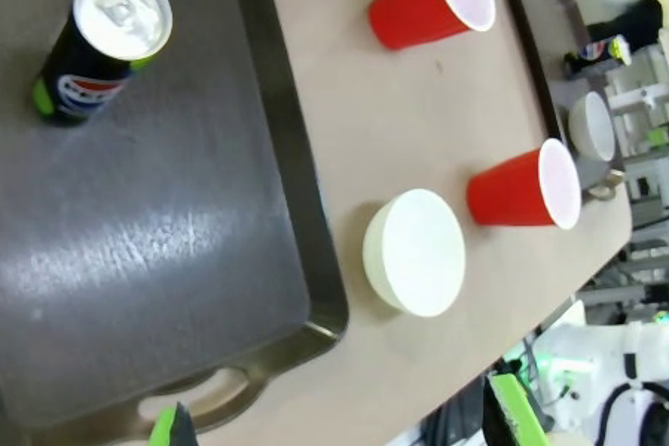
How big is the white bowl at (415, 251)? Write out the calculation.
True span ≈ 11.0 cm
Edges: (414, 189), (414, 315)
Apparent span = 315 - 189 = 126 px
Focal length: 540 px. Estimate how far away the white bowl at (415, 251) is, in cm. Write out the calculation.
Depth = focal length * true span / apparent span = 540 * 11.0 / 126 = 47.1 cm
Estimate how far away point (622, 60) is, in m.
0.783
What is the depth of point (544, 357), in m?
0.936
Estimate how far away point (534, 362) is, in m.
0.921
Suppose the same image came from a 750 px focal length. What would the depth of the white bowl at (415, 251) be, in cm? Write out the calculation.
Depth = focal length * true span / apparent span = 750 * 11.0 / 126 = 65.5 cm
